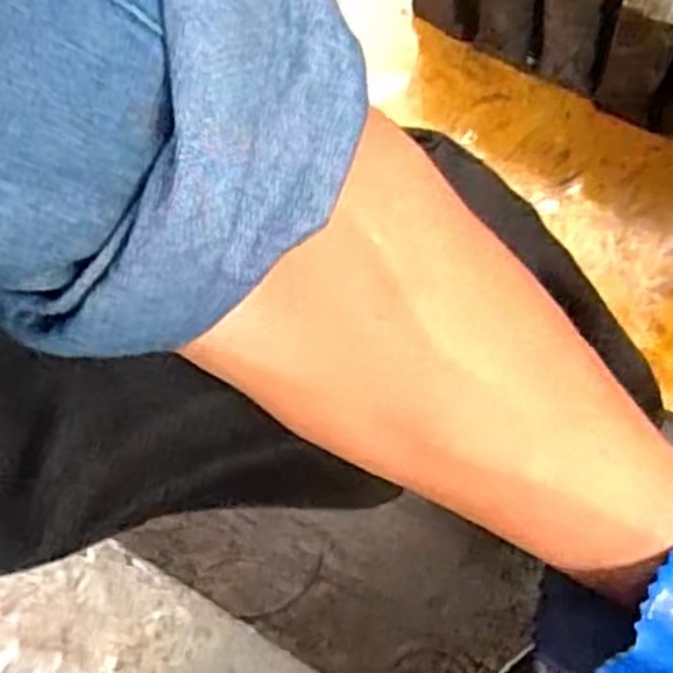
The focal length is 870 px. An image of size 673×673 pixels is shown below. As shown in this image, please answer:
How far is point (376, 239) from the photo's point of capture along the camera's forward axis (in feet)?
0.80

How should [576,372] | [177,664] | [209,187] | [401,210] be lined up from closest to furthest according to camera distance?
[209,187]
[401,210]
[576,372]
[177,664]

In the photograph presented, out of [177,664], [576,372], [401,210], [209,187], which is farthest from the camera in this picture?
[177,664]

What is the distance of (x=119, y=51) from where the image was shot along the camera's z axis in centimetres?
19.9

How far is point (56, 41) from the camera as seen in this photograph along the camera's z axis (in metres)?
0.19

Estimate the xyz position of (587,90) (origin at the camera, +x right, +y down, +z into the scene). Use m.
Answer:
(0.291, -0.278, 0.997)

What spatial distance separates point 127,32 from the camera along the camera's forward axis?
0.20 metres

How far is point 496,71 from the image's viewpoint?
1046mm

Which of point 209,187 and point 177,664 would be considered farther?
point 177,664

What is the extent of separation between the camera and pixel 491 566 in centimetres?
78.1

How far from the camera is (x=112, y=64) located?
0.651 feet

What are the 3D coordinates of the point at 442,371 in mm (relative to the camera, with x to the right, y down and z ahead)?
(32, 11, 257)

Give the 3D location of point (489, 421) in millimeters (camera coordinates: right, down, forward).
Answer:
(48, 27, 266)

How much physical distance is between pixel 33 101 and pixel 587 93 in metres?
0.91

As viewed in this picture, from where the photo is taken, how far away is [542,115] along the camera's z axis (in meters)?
1.03

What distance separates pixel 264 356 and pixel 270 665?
58.3 centimetres

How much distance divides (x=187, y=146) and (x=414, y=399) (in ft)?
0.33

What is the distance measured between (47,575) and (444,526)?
1.240 ft

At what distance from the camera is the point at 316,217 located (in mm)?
222

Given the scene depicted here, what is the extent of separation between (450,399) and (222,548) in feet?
2.03

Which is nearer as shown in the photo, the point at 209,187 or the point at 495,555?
the point at 209,187

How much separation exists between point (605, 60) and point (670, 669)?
0.80m

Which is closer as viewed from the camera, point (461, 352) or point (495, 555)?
point (461, 352)
